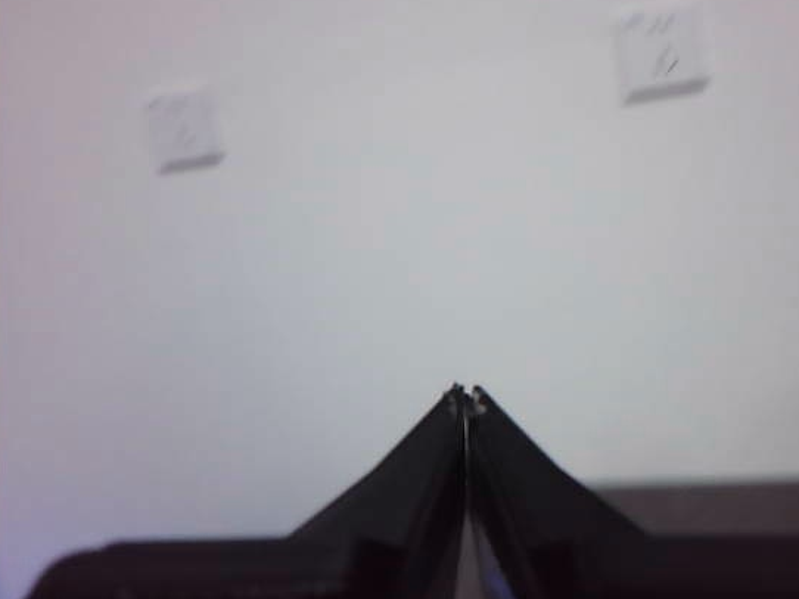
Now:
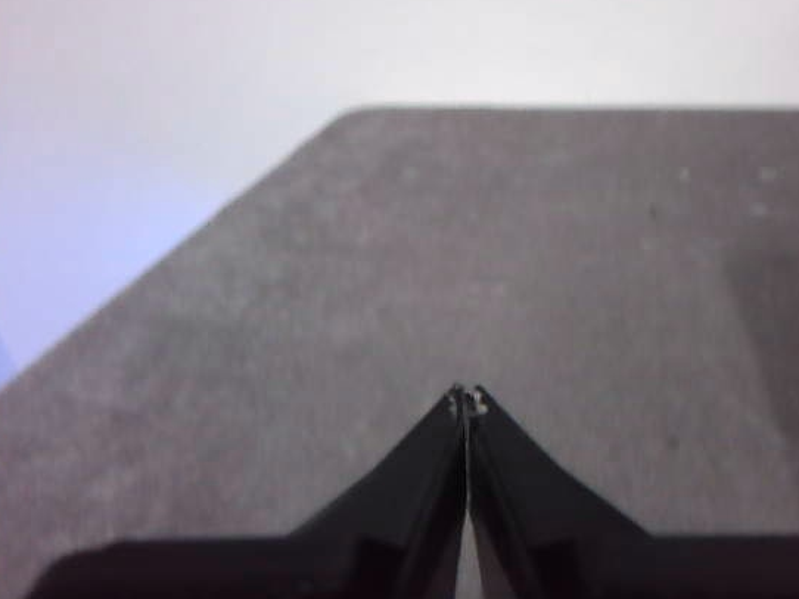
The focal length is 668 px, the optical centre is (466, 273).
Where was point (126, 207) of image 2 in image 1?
out of view
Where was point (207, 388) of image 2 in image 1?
out of view
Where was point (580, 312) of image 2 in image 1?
out of view
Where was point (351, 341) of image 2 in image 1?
out of view
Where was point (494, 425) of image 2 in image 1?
on the gripper
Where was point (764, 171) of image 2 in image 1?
hidden
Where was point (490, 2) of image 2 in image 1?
hidden
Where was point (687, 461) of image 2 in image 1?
out of view
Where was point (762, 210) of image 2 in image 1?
out of view
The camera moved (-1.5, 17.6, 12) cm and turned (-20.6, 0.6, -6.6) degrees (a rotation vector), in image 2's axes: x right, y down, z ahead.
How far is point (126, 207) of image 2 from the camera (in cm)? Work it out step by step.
In image 1: out of view, so can't triangulate
Depth ≈ 86.1 cm
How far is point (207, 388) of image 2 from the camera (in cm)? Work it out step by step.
In image 1: out of view, so can't triangulate
Depth ≈ 35.0 cm
